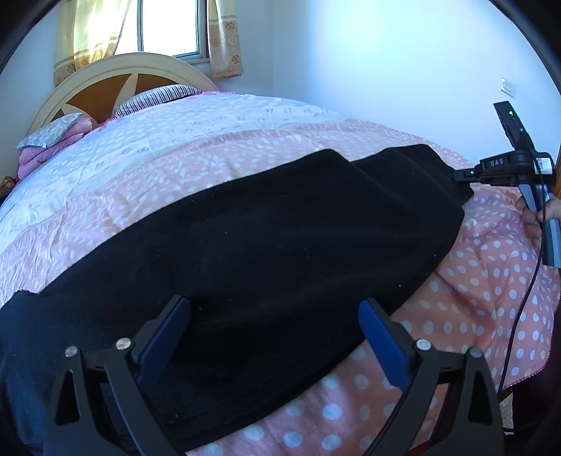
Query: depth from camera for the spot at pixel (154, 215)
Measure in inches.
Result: Roughly 5.9 in
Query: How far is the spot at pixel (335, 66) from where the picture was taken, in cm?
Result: Roughly 115.2 cm
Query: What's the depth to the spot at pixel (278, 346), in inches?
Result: Roughly 3.7 in
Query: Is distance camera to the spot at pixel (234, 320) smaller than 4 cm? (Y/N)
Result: N
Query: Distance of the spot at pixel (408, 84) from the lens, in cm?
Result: Roughly 84.4 cm
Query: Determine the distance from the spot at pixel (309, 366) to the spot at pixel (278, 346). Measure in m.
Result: Roughly 0.018 m
